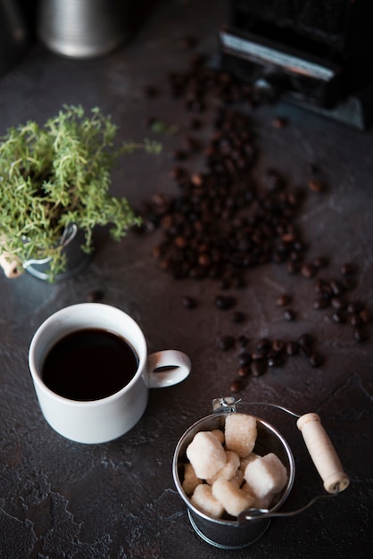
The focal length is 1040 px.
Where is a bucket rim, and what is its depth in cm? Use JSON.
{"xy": [262, 424], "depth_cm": 56.0}
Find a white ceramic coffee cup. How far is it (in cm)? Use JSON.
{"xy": [114, 404], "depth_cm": 55.9}
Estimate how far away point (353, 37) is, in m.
0.689
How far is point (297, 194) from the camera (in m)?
0.721
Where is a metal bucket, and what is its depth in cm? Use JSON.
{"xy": [263, 446], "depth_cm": 56.6}
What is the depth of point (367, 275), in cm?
67.8
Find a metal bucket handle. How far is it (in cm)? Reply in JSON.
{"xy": [314, 450], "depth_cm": 52.9}
